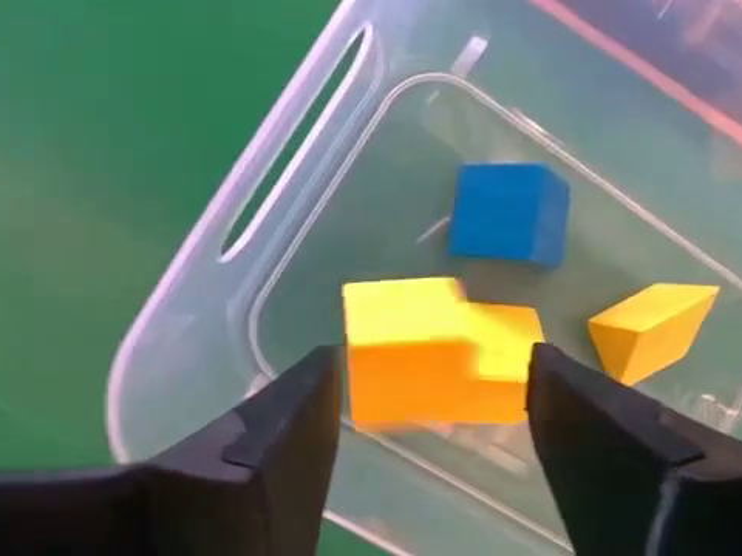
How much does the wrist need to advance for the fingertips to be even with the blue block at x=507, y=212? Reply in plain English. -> Looks like 6.1 cm.
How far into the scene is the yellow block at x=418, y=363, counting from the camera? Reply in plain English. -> Its depth is about 12.8 cm.
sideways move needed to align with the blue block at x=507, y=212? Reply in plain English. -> Around 2.7 cm right.
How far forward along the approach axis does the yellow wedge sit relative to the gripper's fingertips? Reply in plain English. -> About 5.2 cm along the axis.
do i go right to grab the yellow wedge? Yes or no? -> yes
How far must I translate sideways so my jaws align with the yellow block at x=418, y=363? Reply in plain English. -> Around 0.3 cm left.
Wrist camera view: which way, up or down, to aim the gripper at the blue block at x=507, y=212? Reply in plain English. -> Up, toward the blue block at x=507, y=212.
